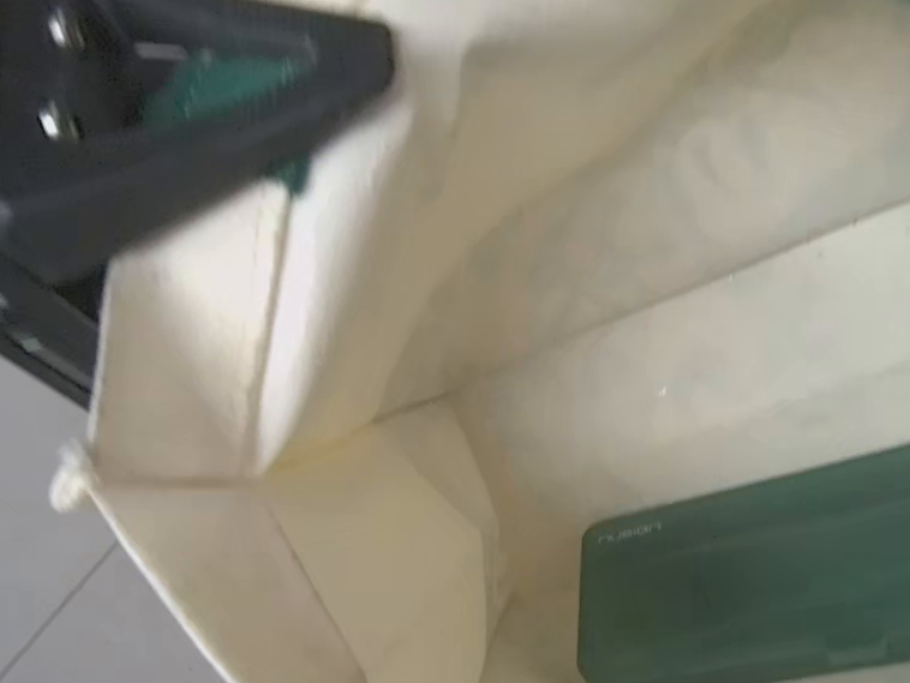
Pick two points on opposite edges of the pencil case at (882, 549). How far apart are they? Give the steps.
True size ≈ 6.5 cm
Edges: (867, 455), (901, 662)
Size in pixels = √((901 − 867)² + (662 − 455)²) = 210 px
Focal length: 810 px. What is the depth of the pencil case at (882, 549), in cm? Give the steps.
Distance = focal length × true size / size in pixels = 810 × 6.5 / 210 = 25.1 cm
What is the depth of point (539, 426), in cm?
32.0
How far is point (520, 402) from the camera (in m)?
0.319
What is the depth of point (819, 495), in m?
0.275
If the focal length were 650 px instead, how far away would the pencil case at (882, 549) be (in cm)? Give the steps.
Distance = focal length × true size / size in pixels = 650 × 6.5 / 210 = 20.1 cm
